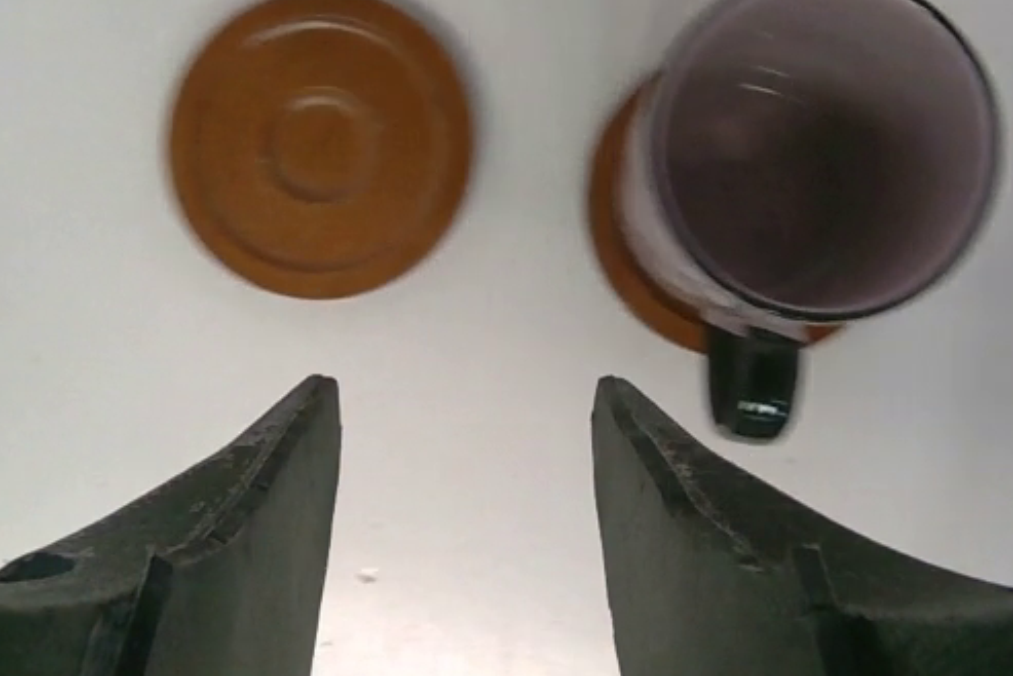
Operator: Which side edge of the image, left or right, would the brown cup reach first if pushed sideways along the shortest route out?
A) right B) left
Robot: A)
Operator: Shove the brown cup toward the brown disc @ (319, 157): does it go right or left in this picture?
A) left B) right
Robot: A)
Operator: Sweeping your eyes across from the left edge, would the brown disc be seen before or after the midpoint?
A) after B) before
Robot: B)
